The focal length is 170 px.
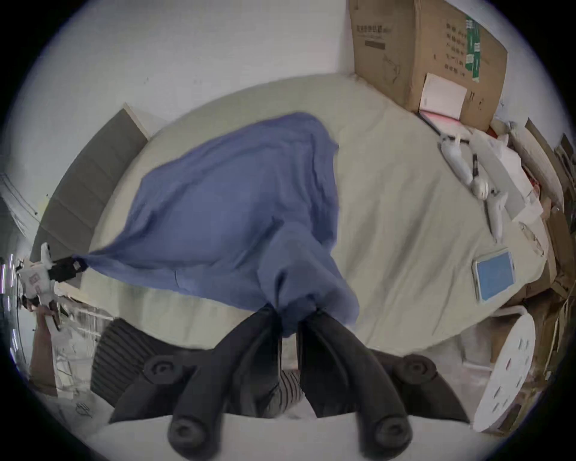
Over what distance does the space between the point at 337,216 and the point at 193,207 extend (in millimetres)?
286

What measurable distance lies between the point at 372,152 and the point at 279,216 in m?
0.249

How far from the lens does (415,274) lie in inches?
7.67

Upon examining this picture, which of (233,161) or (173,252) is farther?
(233,161)

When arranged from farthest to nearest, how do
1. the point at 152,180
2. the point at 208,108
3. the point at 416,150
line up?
the point at 208,108 > the point at 152,180 > the point at 416,150

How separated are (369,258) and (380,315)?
0.081 m

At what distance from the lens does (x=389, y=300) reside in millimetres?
188

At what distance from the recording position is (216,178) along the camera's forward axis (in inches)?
13.77

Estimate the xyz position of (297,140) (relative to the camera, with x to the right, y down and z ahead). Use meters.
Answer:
(0.022, -0.201, 0.345)

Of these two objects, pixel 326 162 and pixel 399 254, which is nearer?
pixel 399 254

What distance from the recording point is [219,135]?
47.6 centimetres

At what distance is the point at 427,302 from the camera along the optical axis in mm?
172

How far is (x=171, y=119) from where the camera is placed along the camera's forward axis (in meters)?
0.861

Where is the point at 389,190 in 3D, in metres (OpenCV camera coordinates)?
(0.182, -0.072, 0.265)

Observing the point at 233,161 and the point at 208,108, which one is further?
the point at 208,108

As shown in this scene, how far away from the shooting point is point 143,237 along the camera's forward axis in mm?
328

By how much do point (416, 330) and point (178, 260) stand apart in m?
0.399

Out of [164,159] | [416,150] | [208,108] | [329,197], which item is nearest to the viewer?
[329,197]

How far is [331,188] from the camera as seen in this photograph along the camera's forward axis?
0.928 feet

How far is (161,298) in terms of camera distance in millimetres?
251

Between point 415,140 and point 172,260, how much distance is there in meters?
0.619

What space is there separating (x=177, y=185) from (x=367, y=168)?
456mm

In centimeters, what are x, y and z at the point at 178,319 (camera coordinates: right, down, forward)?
(-19.1, 15.4, 23.2)
